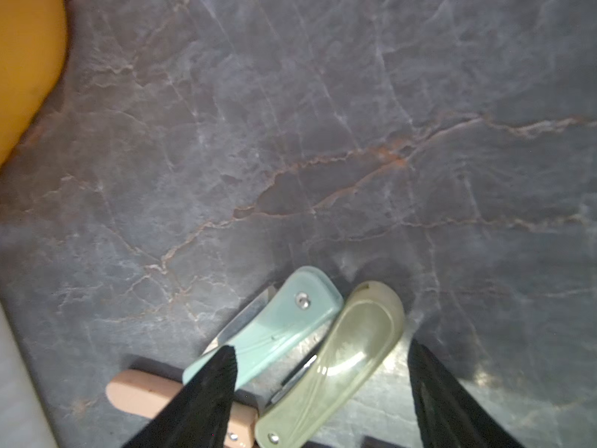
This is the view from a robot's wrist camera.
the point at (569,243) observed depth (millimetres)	69
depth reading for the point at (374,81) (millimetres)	80
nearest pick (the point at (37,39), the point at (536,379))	point at (536,379)
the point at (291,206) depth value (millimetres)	101
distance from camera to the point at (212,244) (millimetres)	120
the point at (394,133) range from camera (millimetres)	81
